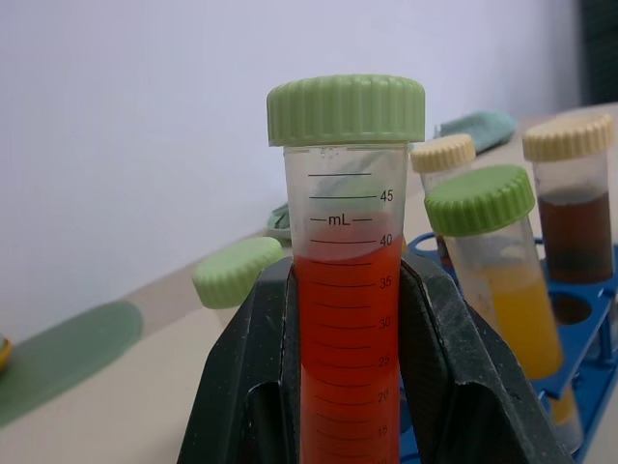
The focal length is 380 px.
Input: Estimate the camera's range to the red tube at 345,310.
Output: 8.2 cm
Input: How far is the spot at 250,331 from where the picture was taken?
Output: 6.7 cm
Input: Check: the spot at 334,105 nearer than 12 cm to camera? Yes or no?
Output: yes
